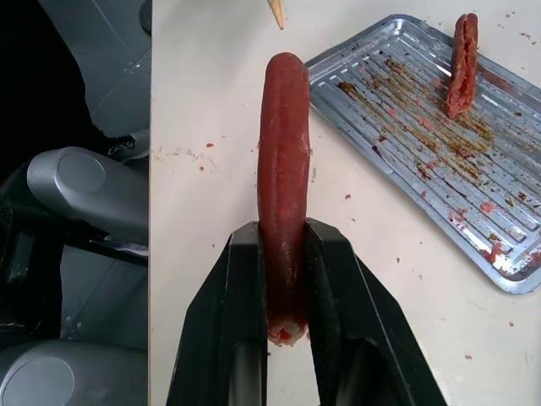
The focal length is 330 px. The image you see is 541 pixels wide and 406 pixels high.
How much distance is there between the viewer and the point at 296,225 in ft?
0.286

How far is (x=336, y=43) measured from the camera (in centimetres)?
30.0

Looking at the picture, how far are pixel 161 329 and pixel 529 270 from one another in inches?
8.90

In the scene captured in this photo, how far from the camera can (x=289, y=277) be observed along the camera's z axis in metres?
0.085

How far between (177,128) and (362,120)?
149 millimetres

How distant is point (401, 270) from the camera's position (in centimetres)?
20.8

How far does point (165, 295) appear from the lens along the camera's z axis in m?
0.213

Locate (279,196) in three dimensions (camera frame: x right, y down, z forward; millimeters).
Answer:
(4, -2, 87)

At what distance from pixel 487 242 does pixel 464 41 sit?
15.9 centimetres

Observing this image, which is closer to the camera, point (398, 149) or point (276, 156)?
point (276, 156)

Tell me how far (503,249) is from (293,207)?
187 mm

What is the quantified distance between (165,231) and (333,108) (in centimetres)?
15.9

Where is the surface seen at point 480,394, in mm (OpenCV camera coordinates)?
(116, 102, 176)

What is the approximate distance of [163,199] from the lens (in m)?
0.246

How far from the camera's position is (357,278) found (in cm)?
6.7

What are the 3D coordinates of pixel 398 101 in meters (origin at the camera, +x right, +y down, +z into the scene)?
(0.106, -0.082, 0.262)

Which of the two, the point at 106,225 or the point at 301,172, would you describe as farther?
the point at 106,225

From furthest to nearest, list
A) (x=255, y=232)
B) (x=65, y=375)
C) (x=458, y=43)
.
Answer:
(x=65, y=375)
(x=458, y=43)
(x=255, y=232)

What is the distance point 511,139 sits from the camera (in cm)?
23.7

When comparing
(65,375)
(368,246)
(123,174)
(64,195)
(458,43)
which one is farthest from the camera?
(123,174)

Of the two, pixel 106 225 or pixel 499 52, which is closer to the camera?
pixel 499 52

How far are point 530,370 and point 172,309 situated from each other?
207 mm

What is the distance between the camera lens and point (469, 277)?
202 mm
